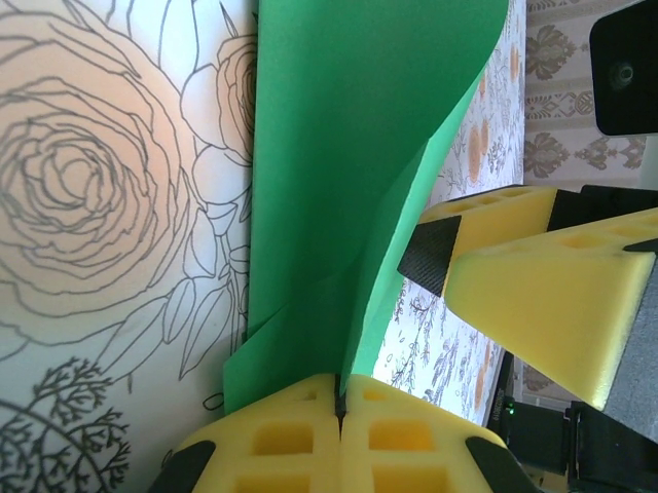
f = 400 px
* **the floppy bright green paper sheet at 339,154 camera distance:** 9 cm
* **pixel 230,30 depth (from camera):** 7 cm
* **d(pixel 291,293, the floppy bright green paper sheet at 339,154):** 3 cm
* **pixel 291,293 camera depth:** 9 cm
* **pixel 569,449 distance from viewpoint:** 39 cm
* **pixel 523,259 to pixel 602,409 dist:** 4 cm
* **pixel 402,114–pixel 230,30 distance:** 4 cm
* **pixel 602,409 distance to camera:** 9 cm
